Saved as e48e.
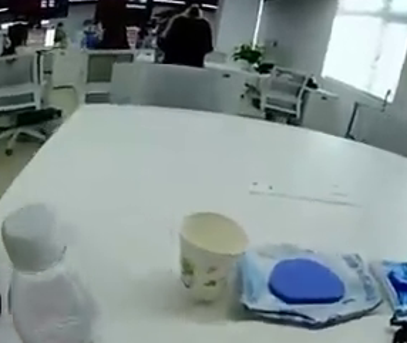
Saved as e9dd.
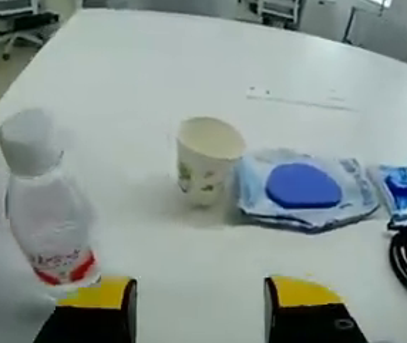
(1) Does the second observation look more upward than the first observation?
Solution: no
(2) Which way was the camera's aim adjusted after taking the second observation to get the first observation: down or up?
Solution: up
